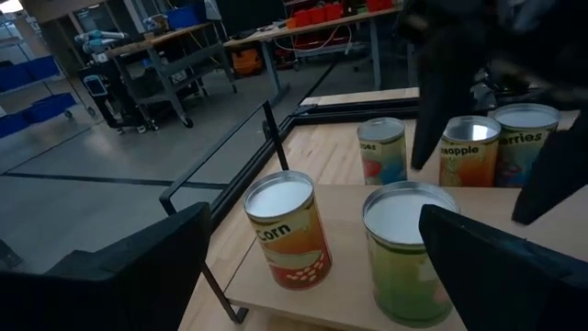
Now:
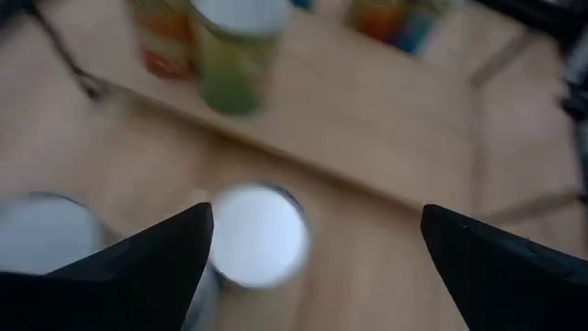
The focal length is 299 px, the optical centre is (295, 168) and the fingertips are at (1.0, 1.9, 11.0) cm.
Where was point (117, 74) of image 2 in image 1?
[256, 296]
